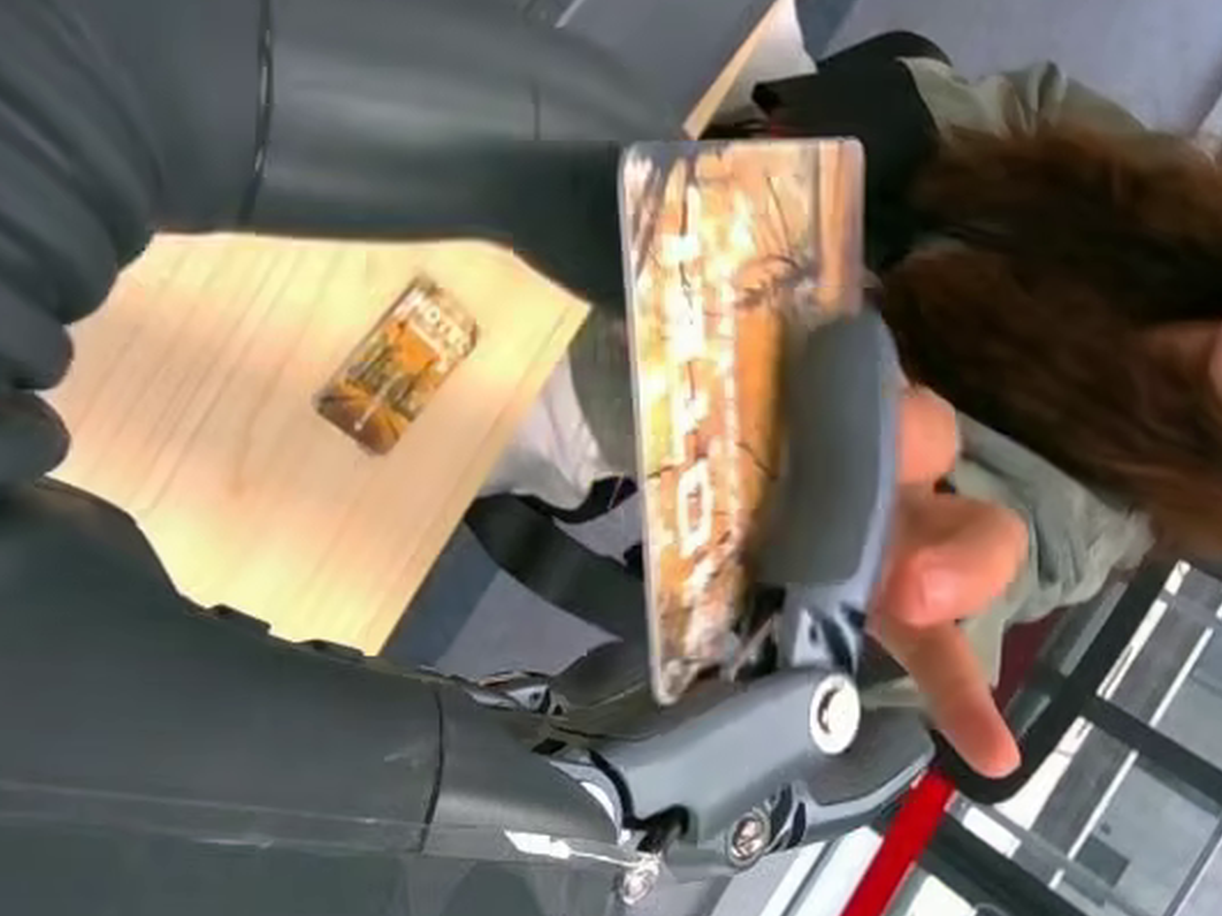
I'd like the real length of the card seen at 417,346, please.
Best guess, 9.5 centimetres.
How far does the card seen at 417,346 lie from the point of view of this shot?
55.6 centimetres, roughly.
